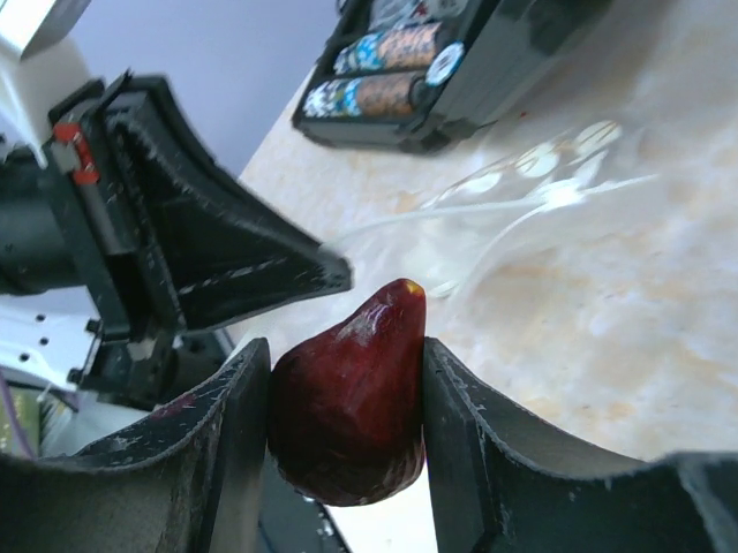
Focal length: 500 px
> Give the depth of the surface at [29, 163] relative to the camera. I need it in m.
It's 0.188 metres away.
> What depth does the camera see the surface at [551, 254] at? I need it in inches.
14.3 inches.
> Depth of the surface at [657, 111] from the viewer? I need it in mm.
The surface at [657, 111] sits about 353 millimetres away.
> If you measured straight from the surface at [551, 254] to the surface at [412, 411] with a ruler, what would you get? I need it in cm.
About 26.8 centimetres.
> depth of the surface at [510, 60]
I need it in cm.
Around 28.6 centimetres.
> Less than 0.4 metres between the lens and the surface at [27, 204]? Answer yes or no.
yes
